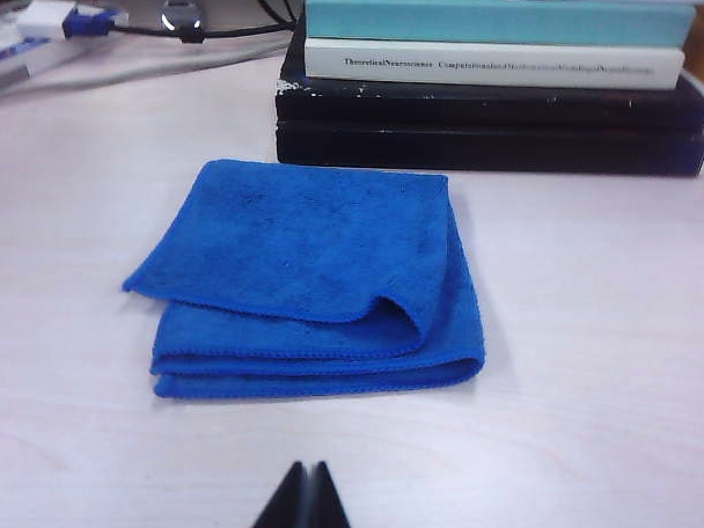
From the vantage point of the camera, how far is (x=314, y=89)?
35.3cm

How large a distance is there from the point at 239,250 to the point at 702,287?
25.1 centimetres

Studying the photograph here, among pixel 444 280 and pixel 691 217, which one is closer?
pixel 444 280

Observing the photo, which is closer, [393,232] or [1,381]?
[1,381]

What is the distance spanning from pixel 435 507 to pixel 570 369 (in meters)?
0.094

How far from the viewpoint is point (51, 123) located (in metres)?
0.414

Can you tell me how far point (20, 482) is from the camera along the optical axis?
20.1cm

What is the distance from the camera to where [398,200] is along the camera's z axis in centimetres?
32.0

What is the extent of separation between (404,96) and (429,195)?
0.074 metres

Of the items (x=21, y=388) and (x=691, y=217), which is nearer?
(x=21, y=388)

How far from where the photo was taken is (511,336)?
25.7cm

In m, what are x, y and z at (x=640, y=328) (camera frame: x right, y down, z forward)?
(0.144, 0.032, 0.262)

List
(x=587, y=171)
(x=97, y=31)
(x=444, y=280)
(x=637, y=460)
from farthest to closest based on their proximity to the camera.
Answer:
(x=97, y=31) > (x=587, y=171) > (x=444, y=280) > (x=637, y=460)

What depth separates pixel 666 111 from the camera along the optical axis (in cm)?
34.6

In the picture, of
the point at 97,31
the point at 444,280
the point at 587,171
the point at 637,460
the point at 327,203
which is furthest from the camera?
the point at 97,31

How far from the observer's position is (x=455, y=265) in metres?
0.280

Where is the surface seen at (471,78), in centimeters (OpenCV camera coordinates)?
(8.1, -12.6, 35.8)

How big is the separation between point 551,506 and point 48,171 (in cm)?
36.1

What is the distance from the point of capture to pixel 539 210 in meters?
0.336

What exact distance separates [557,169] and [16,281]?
1.113 ft

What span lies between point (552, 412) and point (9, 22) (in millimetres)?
596

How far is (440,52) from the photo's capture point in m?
0.351

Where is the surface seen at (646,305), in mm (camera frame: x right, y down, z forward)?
(154, 21, 274)
